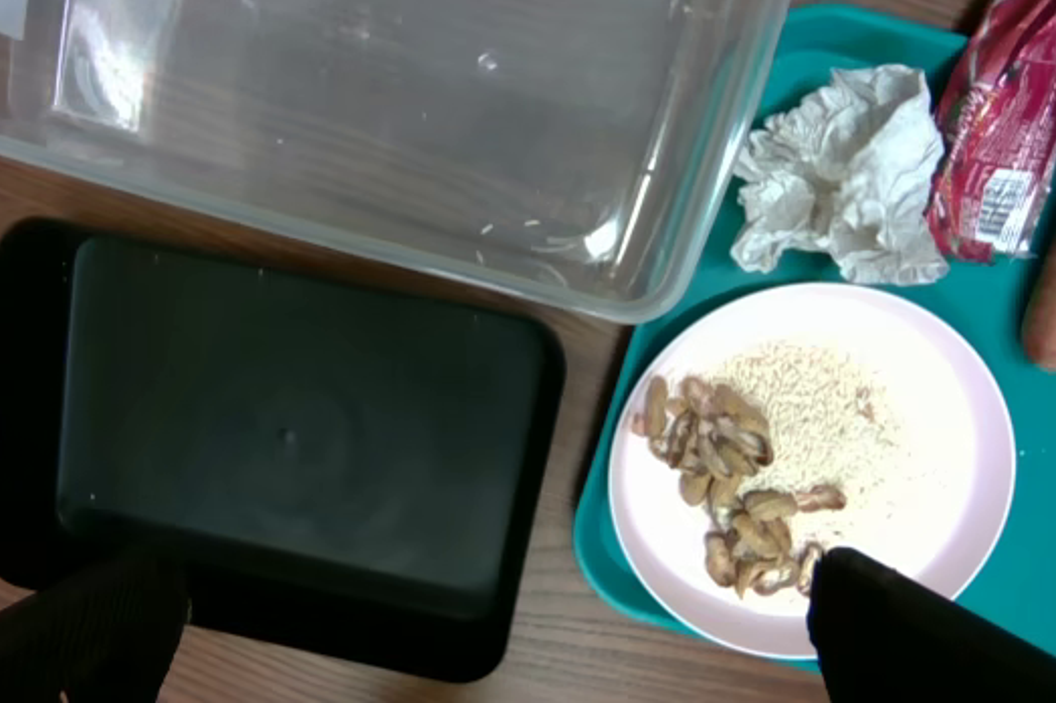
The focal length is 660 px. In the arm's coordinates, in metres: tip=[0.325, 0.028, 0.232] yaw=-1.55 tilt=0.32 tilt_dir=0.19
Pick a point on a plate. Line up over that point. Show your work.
Plate: pixel (847, 318)
Spot straight below the gripper: (525, 345)
Offset right in the picture ≈ 0.149 m
Offset up in the picture ≈ 0.018 m
Picture right, in the arm's axes = (cos(yaw), sin(yaw)) = (cos(-1.55), sin(-1.55)) = (0.021, -1.000)
Picture up, in the arm's axes = (-sin(yaw), cos(yaw)) = (1.000, 0.021)
Move = offset right × picture right + offset up × picture up = 0.149 × (0.021, -1.000) + 0.018 × (1.000, 0.021) = (0.021, -0.149) m
New position = tip + move = (0.325, 0.028) + (0.021, -0.149) = (0.346, -0.121) m
Length of the move = √(0.021² + (-0.149)²) = 0.150 m
Lined up before moving (within 0.02 m)? 0.150 ≥ 0.02, so no
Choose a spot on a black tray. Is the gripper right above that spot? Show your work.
Black tray: pixel (271, 423)
Spot straight below the gripper: (525, 345)
Offset right in the picture ≈ -0.134 m
Offset up in the picture ≈ -0.044 m
Picture right, in the arm's axes = (cos(yaw), sin(yaw)) = (cos(-1.55), sin(-1.55)) = (0.021, -1.000)
Picture up, in the arm's axes = (-sin(yaw), cos(yaw)) = (1.000, 0.021)
Move = offset right × picture right + offset up × picture up = -0.134 × (0.021, -1.000) + (-0.044) × (1.000, 0.021) = (-0.047, 0.133) m
New position = tip + move = (0.325, 0.028) + (-0.047, 0.133) = (0.278, 0.161) m
Length of the move = √((-0.047)² + 0.133²) = 0.141 m
Lined up (within 0.02 m)? 0.141 ≥ 0.02, so no
